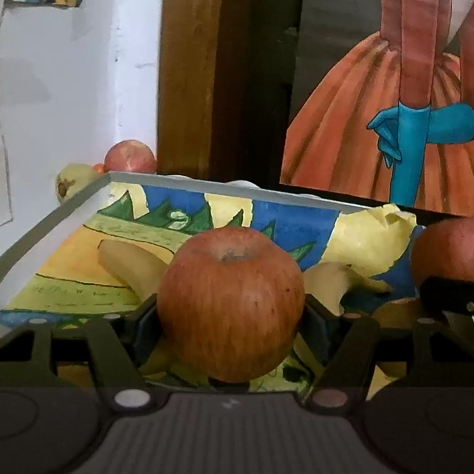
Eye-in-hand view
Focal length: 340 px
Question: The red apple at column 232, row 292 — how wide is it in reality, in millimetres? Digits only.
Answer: 54

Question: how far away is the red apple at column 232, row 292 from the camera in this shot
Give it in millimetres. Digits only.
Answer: 114

